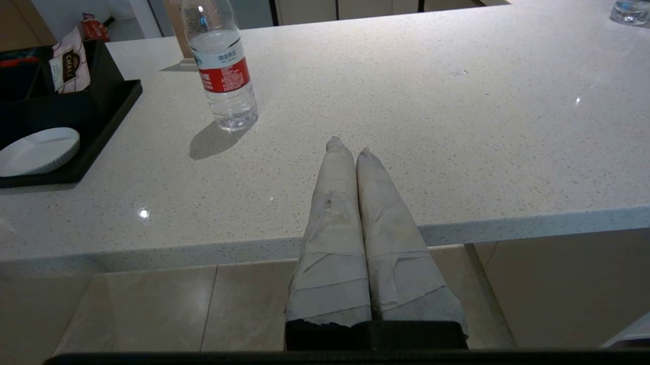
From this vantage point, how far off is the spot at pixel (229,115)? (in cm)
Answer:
45.0 centimeters, roughly.
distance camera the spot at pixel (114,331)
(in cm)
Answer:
It's about 117.0 centimeters away.
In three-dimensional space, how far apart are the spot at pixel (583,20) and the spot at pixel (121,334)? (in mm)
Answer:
It's about 1617 millimeters.
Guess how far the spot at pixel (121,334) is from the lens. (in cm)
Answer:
Approximately 116.0 centimeters.
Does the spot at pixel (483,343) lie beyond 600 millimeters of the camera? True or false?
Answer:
true
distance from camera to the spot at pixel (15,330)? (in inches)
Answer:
About 38.7 inches.
